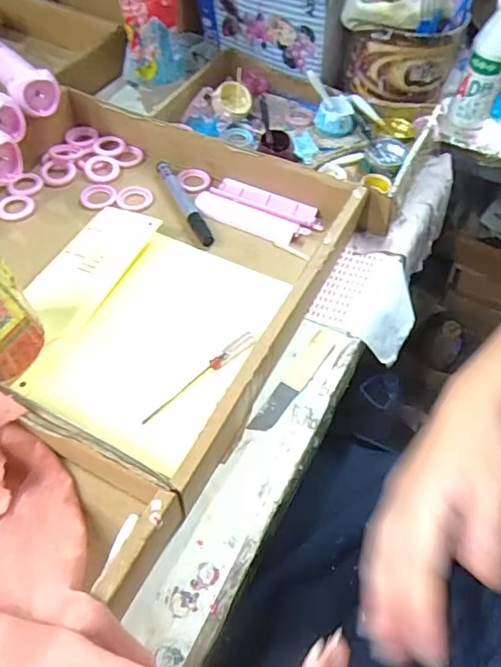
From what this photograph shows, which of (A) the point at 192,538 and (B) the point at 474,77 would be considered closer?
(A) the point at 192,538

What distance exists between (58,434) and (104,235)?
22.7cm

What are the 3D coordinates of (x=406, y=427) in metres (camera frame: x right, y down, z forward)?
(0.365, 0.220, 1.174)

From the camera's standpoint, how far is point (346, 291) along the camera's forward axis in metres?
0.482

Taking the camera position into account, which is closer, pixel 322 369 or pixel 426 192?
pixel 322 369

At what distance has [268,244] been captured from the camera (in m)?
0.510

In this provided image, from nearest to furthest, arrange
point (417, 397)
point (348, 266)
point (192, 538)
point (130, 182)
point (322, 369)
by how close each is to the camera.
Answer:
point (192, 538) → point (322, 369) → point (348, 266) → point (130, 182) → point (417, 397)

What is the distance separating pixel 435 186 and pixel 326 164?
0.128 meters

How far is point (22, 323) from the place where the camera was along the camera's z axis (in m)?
0.388

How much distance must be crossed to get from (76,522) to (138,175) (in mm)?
384

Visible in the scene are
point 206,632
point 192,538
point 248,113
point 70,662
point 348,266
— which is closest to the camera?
point 70,662

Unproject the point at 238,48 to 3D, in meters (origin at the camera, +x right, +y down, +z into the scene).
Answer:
(-0.016, -0.368, 0.648)

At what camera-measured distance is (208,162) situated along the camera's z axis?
0.556m

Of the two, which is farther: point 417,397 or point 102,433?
point 417,397

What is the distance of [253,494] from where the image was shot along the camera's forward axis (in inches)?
14.54

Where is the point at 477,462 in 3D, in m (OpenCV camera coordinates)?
(0.127, 0.072, 0.282)

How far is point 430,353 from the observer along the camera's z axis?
101.9 cm

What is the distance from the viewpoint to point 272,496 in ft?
1.210

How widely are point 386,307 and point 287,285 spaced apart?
0.100 metres

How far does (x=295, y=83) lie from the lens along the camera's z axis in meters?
0.644

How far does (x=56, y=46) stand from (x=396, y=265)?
0.570 m

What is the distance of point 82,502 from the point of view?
0.353 m

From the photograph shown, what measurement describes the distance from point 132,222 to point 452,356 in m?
0.718
